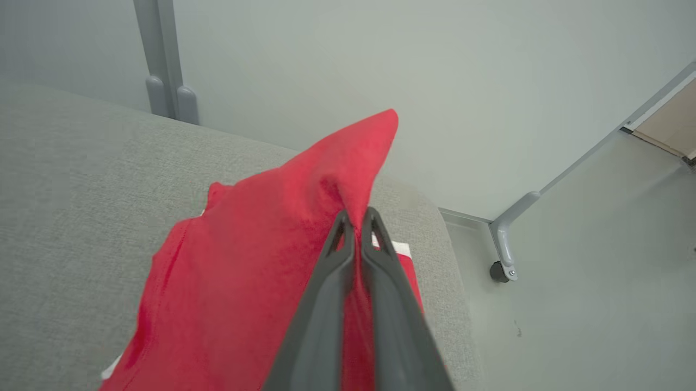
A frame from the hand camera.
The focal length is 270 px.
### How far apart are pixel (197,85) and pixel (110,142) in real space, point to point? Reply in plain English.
A string stretched from pixel (197,85) to pixel (110,142) would measure 351 mm.

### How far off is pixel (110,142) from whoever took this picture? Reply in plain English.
The distance between the lens and pixel (110,142) is 289 mm.

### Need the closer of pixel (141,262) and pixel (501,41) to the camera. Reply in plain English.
Of pixel (141,262) and pixel (501,41), the shallower in depth is pixel (141,262).

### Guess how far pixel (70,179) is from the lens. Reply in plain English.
The range from the camera to pixel (70,179) is 242 mm.

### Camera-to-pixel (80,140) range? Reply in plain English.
The depth of pixel (80,140) is 276 mm.

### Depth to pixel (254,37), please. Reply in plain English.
The scene depth at pixel (254,37) is 502 mm.

